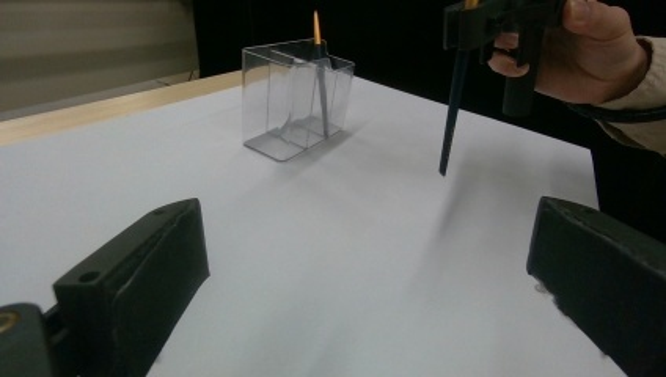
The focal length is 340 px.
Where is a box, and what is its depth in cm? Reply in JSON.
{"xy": [299, 98], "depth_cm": 32.6}
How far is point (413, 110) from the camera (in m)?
0.541
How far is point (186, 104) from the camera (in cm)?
43.5
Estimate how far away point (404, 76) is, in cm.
102.2
